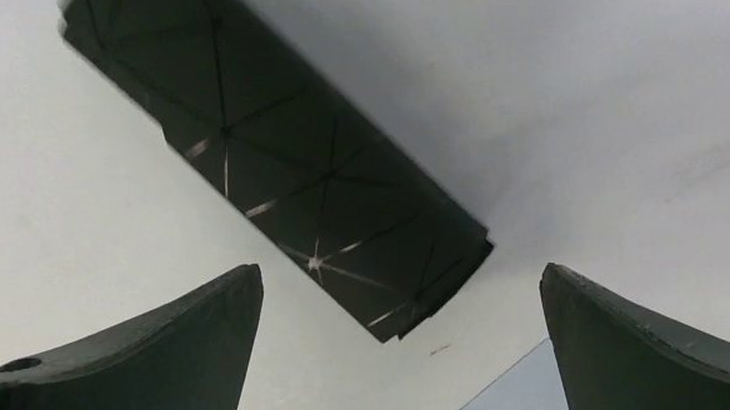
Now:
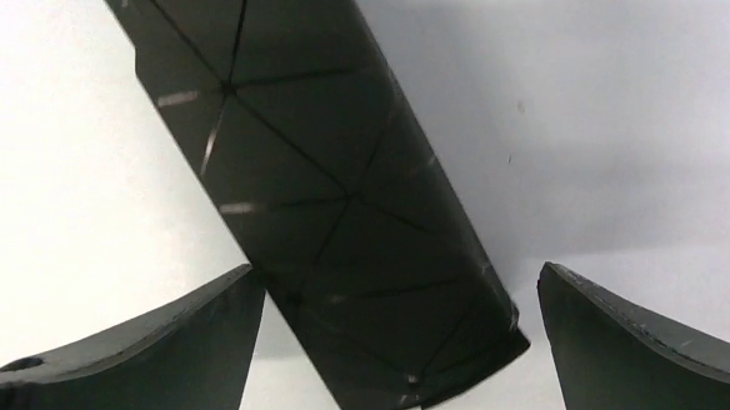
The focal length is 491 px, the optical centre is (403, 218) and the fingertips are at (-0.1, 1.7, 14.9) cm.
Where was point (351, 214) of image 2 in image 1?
[332, 188]
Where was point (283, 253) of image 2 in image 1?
[295, 229]
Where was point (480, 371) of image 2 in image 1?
[465, 274]
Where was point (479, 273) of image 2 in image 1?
[439, 206]
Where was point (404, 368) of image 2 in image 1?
[405, 288]
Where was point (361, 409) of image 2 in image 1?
[389, 332]
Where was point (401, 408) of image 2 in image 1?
[418, 321]
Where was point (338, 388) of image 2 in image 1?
[365, 320]
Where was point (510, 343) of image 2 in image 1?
[479, 246]
